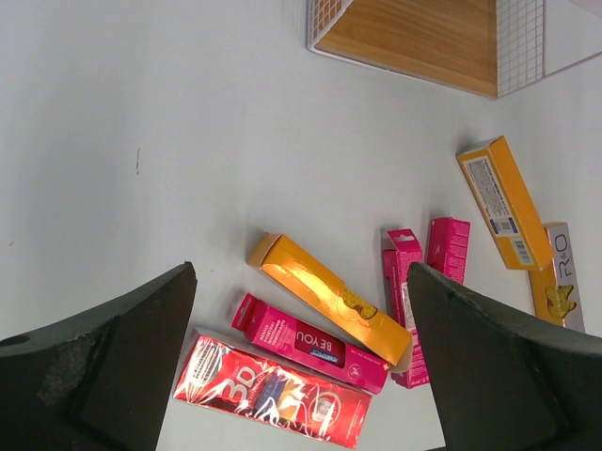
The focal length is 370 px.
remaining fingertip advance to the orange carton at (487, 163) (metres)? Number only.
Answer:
0.280
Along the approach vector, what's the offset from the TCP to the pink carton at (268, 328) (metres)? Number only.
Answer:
0.067
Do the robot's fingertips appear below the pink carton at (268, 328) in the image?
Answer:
No
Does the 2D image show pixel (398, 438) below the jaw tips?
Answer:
Yes
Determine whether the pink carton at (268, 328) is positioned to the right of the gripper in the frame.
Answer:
No
